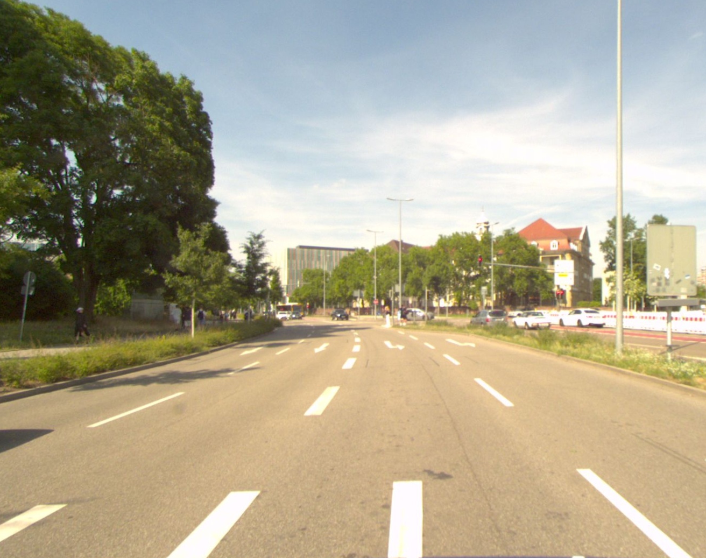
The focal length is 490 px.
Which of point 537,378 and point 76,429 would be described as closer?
point 76,429

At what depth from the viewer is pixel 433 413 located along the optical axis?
24.4ft

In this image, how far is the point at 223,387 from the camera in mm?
11713

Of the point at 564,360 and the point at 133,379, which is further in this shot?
the point at 133,379

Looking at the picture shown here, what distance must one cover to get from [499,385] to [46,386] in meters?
9.97

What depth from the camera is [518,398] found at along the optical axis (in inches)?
329

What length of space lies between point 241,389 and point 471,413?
575cm

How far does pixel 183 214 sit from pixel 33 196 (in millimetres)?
21277

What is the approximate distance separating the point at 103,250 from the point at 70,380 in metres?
17.7

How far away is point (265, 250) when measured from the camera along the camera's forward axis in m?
33.8

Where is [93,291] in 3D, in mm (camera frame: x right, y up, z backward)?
(-15418, -952, -32088)

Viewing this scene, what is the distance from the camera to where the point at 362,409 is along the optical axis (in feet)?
26.8

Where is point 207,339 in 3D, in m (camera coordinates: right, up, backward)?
(-6.32, -2.80, -22.79)

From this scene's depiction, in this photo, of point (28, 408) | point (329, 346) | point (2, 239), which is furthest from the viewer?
point (329, 346)

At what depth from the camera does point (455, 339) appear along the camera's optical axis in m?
24.6

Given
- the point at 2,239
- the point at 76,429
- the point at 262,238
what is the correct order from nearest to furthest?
1. the point at 76,429
2. the point at 2,239
3. the point at 262,238

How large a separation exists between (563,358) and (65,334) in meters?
24.0

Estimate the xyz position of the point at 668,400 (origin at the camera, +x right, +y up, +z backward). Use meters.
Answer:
(5.29, -2.02, -7.45)

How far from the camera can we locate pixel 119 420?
27.4 feet

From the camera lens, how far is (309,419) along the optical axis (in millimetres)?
7636

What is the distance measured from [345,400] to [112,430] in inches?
146

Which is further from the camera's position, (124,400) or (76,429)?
(124,400)

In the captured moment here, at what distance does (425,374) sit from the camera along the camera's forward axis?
11998mm
